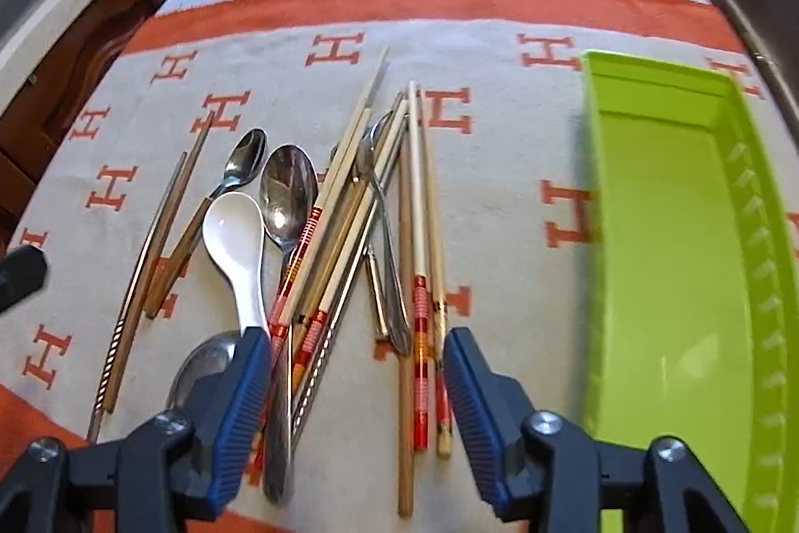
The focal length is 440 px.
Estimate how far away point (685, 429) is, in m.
0.15
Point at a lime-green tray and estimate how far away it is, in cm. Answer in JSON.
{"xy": [681, 231], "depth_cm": 20.7}
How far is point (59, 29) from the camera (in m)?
0.42
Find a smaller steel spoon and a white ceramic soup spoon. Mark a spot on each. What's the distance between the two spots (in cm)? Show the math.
Smaller steel spoon: pixel (244, 158), depth ≈ 29.7 cm
White ceramic soup spoon: pixel (236, 245), depth ≈ 27.0 cm
Gap in the image plane ≈ 5.9 cm
Depth gap = 29.7 − 27.0 = 2.7 cm
Total distance = √(gap in the image plane² + depth gap²) = √(5.9² + 2.7²) = 6.5 cm
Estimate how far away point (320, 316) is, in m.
0.23
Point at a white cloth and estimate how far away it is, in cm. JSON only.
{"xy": [500, 173], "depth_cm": 25.7}
